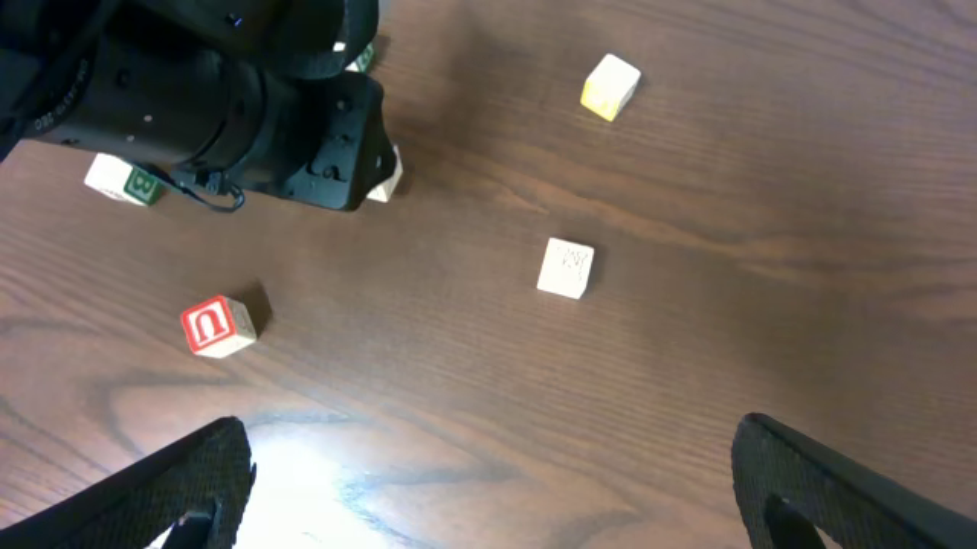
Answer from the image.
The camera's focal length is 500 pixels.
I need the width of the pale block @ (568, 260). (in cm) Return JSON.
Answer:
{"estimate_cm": 3.0}
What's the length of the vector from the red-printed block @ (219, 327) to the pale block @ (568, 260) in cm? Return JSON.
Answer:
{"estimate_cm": 23.1}
